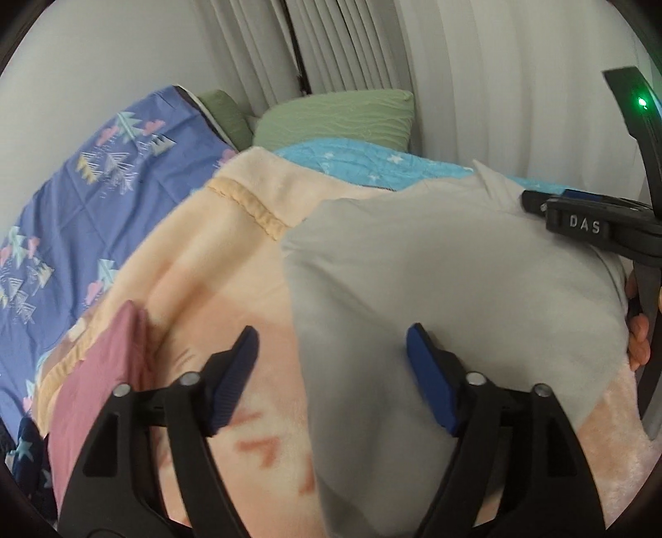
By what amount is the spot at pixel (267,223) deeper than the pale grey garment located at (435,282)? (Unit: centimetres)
20.9 centimetres
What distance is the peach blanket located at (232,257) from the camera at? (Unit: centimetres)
32.3 centimetres
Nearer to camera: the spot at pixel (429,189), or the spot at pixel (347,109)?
the spot at pixel (429,189)
